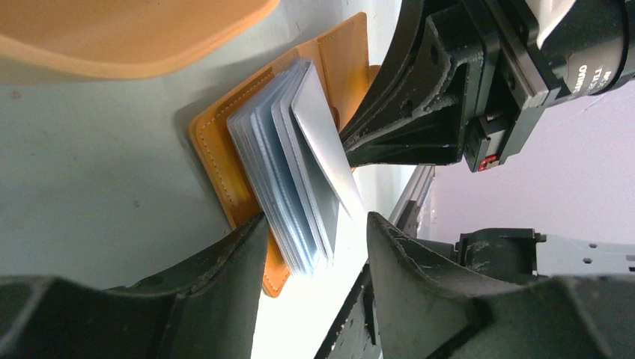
Work out how far pixel <607, 200> is from the camera's viewpoint. Use centimeters. 53.8 centimeters or so.
Camera-to-pixel <289, 253> range? Use centimeters. Roughly 15.7 centimeters.
Calculate the distance from pixel <543, 96> to pixel <615, 68>. Use centimeters. roughly 5.3 centimeters
Which is farther out, pixel <341, 240> or pixel <586, 132>? The more distant is pixel <586, 132>.
